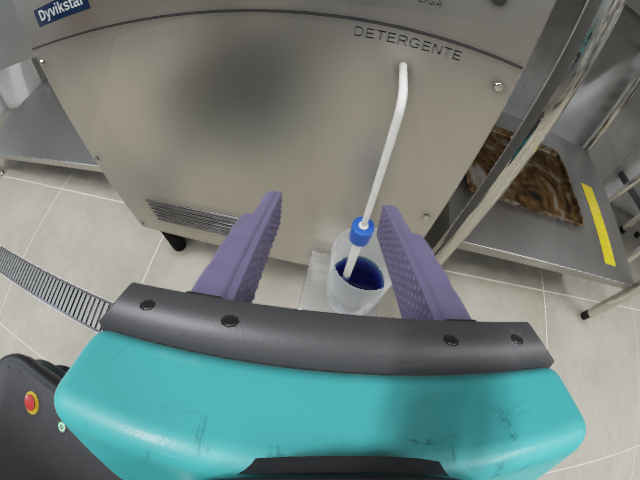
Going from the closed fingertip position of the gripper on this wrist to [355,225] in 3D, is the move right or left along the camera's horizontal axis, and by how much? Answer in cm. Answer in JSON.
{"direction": "right", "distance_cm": 3.5}

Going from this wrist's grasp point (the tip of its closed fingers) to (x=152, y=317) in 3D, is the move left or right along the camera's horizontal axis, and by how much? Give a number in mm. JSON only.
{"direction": "left", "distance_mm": 50}

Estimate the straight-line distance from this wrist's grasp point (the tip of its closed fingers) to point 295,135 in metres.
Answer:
0.17

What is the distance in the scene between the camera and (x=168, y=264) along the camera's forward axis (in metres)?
0.78

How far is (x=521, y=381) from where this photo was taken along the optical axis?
0.06 metres

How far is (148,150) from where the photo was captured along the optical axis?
0.40 meters

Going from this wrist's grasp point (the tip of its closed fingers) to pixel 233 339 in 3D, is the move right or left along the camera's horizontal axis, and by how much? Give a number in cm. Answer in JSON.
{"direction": "left", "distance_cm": 2.8}

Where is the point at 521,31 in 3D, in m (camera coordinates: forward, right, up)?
(0.165, 0.165, 0.171)

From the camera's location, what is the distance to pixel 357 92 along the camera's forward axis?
268mm

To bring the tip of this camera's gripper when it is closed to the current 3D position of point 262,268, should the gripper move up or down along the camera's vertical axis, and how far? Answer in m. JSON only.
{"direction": "down", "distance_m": 0.032}

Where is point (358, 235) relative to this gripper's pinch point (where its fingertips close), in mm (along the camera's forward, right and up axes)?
(147, 38, -13)

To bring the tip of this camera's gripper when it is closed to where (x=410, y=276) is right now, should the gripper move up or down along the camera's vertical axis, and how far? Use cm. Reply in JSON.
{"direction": "down", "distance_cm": 3.4}

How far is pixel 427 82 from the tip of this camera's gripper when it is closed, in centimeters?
16.0

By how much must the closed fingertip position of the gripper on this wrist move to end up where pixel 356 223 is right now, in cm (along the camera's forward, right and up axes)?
(15.2, 3.6, 0.2)

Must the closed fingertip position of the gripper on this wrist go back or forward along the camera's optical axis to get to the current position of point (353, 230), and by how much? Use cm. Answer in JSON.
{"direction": "forward", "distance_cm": 14.9}

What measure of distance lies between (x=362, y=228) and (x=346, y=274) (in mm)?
141

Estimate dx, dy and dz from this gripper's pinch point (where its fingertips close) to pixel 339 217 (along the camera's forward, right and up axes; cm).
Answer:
(25.4, 2.3, 1.7)

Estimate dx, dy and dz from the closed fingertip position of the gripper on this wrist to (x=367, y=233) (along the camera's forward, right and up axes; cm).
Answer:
(14.6, 4.9, -1.0)
